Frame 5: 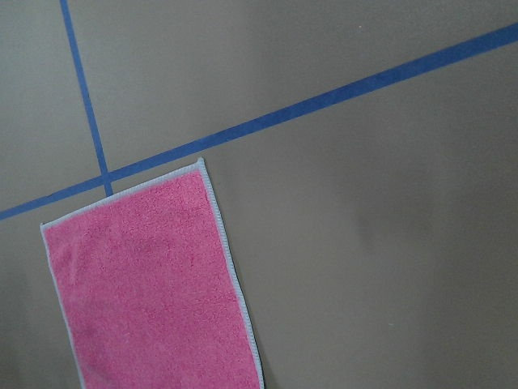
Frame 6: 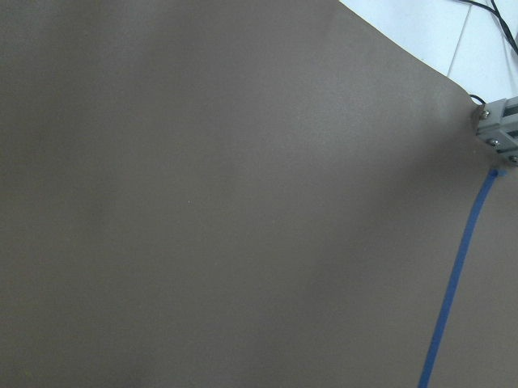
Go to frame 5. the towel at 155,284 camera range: 356 millimetres.
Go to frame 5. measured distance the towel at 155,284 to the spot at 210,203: 102 millimetres.
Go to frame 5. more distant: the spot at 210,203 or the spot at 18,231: The spot at 18,231.
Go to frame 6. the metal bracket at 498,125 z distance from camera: 319 millimetres.
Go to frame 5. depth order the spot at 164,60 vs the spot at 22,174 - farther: The spot at 22,174.
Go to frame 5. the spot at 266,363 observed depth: 311 millimetres.
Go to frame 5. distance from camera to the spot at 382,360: 266 millimetres.
